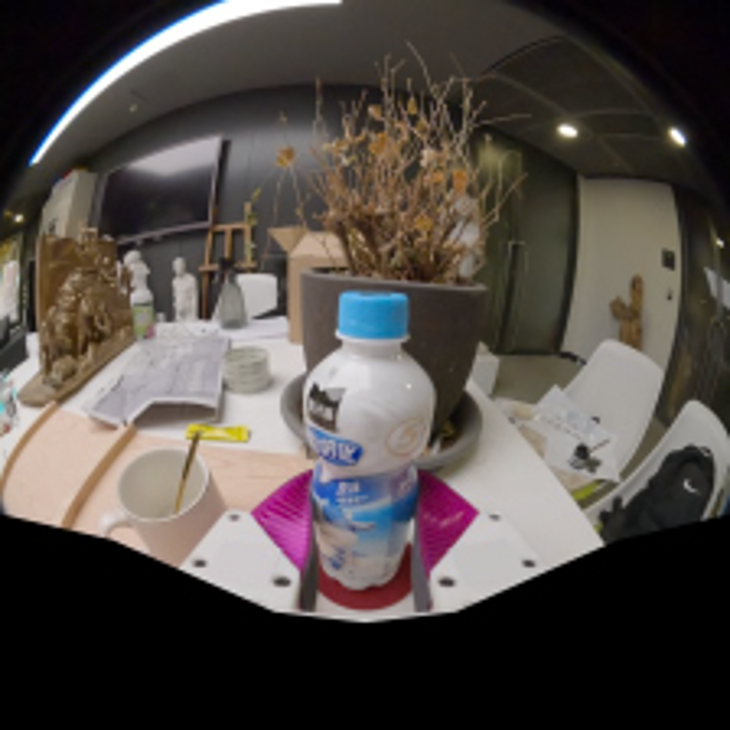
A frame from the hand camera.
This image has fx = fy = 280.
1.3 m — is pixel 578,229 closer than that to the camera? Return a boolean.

False

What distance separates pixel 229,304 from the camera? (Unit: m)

0.728

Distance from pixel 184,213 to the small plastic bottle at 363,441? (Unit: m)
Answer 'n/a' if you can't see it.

2.633

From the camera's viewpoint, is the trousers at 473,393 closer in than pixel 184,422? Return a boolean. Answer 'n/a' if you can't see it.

n/a

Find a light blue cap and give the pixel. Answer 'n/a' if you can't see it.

373,317

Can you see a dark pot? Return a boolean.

True

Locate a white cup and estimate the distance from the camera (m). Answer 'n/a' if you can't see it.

161,490, 0.183 m

